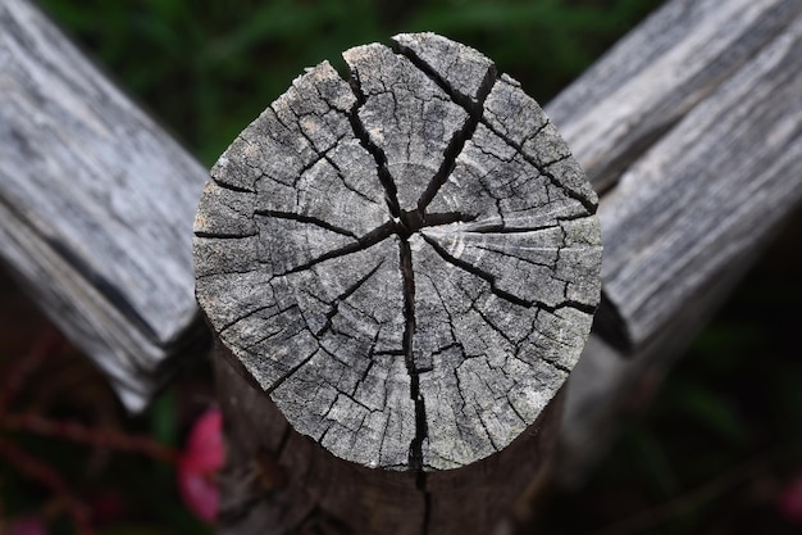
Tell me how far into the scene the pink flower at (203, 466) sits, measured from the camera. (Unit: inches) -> roughly 23.4 in
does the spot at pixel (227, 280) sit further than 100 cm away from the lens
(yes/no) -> no
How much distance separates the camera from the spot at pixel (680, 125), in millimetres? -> roughly 531 mm
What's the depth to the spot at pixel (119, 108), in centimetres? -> roughly 54.2 cm
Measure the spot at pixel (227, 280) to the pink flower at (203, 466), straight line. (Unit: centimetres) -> roughly 19.4 cm
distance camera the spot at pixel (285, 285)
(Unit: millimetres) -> roughly 417 mm
